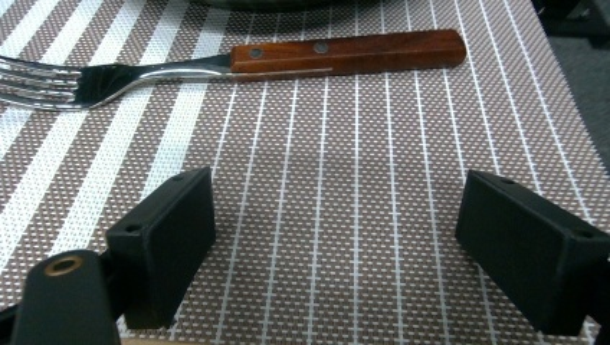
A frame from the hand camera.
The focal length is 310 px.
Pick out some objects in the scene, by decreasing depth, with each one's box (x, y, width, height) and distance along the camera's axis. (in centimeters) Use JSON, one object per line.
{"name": "fork with wooden handle", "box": [0, 30, 466, 81], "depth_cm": 13.0}
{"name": "striped woven placemat", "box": [0, 0, 610, 344], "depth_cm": 10.7}

